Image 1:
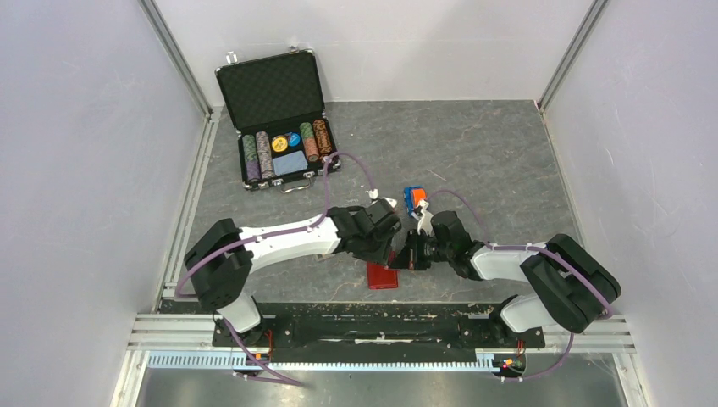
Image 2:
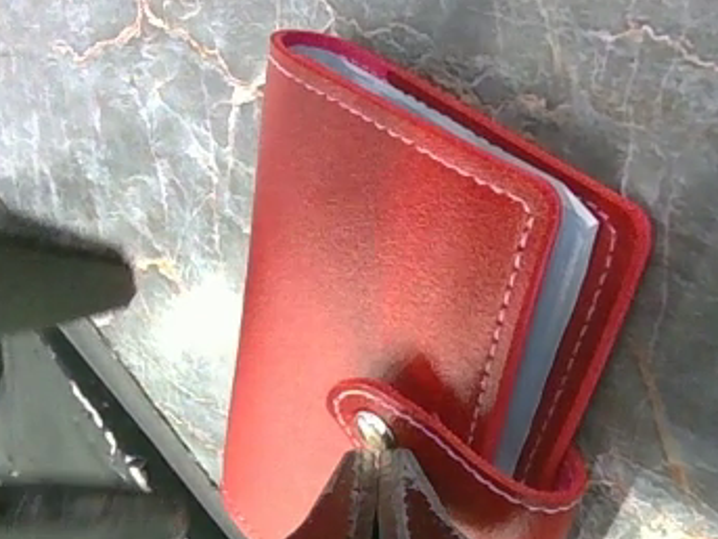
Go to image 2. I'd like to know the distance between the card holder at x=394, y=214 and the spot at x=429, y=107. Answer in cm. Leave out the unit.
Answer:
1.8
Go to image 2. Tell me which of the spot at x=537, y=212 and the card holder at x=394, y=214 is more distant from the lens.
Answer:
card holder at x=394, y=214
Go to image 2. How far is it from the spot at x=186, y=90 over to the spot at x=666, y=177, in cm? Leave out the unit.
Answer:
13.3
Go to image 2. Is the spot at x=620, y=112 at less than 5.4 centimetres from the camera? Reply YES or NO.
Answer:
NO.
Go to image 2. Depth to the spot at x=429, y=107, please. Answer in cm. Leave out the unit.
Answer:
14.6
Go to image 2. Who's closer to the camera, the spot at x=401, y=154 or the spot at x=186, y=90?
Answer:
spot at x=401, y=154
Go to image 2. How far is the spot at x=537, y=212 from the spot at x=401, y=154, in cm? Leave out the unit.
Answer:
2.7
